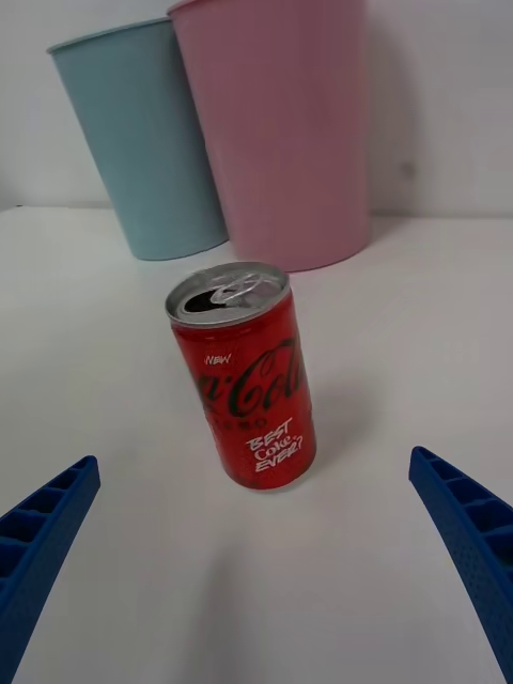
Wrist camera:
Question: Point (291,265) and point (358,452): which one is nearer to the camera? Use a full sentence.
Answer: In the depth comparison of point (291,265) and point (358,452), the closer one is point (358,452).

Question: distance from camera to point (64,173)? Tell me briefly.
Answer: The camera's distance to point (64,173) comes out to 779 mm.

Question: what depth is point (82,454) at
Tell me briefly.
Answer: The distance between the lens and point (82,454) is 253 mm.

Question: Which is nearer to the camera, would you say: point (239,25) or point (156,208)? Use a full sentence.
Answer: Of point (239,25) and point (156,208), the camera is closer to point (239,25).

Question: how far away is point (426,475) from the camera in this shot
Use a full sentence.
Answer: From the viewpoint of this photo, point (426,475) is 128 mm away.

